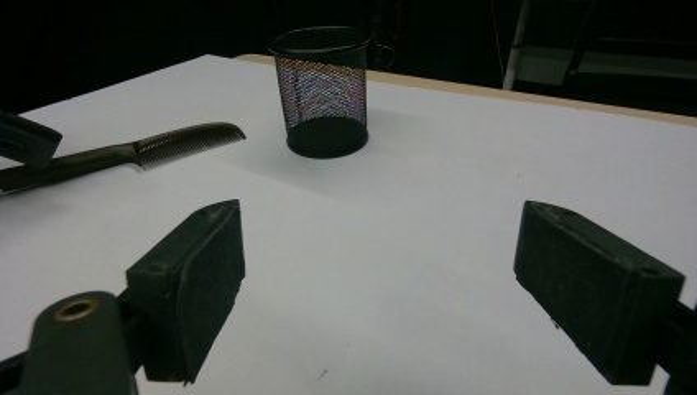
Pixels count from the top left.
Would pushing the cup toward the handle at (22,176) send it rightward in this image?
Answer: No
Counting the handle and the cup, how many lie further right in the image than the cup: one or none?
Answer: None
